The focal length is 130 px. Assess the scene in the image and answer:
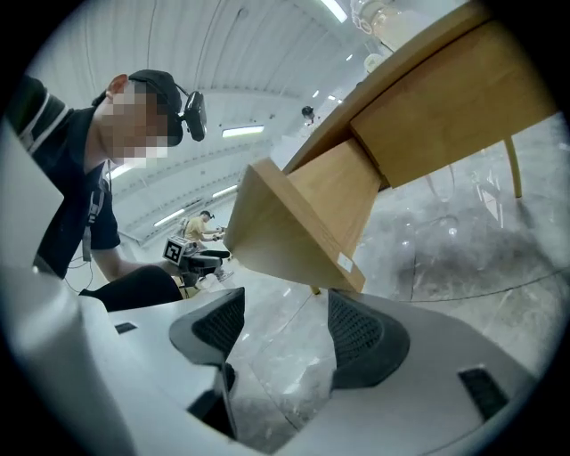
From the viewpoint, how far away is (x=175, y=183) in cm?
317.8

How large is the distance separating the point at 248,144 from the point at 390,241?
15.385 feet

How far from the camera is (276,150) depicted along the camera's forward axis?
4.573m

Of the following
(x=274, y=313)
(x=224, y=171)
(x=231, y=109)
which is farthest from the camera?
(x=224, y=171)

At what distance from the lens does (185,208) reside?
4.447 meters

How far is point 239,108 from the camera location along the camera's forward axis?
2347mm

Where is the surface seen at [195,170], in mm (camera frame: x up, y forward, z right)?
(1600, 3388, -2654)

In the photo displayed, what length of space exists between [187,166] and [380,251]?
409.8cm

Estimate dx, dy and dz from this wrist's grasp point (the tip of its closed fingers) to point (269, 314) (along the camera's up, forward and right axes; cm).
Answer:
(-42.5, 52.6, -7.8)

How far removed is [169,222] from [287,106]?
18.810ft

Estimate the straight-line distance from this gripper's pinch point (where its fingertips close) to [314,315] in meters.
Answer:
0.492

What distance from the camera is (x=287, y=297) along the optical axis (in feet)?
2.258

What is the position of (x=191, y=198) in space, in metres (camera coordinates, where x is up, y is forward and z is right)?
(0.965, 4.266, -3.430)

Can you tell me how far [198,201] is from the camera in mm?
4850

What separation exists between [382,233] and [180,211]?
569.3 cm

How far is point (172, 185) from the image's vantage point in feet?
10.448

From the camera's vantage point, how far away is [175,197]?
3.805 metres

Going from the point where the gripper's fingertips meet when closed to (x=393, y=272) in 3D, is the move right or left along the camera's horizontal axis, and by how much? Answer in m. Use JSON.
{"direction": "right", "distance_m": 0.420}

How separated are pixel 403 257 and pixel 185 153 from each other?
4.041 metres

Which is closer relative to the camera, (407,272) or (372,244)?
(407,272)

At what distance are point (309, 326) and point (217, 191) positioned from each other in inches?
216.98

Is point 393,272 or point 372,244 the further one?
point 372,244

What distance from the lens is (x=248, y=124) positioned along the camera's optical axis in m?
3.023

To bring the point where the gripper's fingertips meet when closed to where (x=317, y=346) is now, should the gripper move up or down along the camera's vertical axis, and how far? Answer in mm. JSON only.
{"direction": "down", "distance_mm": 337}

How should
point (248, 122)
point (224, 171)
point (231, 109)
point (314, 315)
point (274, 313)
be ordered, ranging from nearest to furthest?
1. point (314, 315)
2. point (274, 313)
3. point (231, 109)
4. point (248, 122)
5. point (224, 171)

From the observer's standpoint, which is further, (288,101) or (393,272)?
(288,101)

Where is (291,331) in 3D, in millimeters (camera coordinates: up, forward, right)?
(-429, 455, 25)
